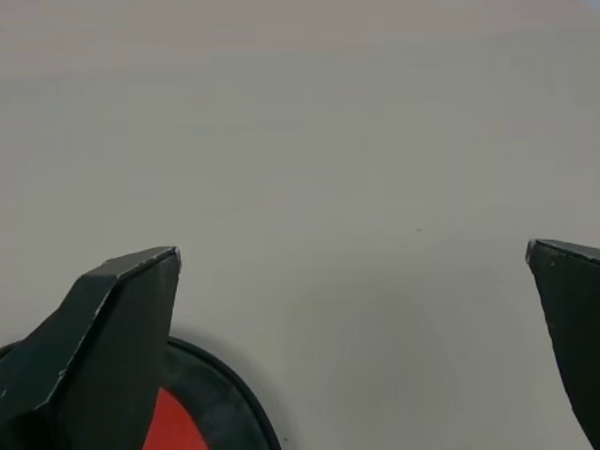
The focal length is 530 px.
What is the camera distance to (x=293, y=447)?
20.3 cm

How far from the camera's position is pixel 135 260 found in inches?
3.59

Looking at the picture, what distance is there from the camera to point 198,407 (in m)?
0.20

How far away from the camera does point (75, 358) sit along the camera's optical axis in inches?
2.50

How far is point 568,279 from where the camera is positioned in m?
0.09

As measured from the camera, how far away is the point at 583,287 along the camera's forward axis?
8.6 cm

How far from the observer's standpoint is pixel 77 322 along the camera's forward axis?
0.07 meters

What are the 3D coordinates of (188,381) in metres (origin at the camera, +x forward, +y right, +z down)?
(0.209, -0.044, 0.061)

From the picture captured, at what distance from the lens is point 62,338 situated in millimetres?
66

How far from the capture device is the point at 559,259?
9.3cm
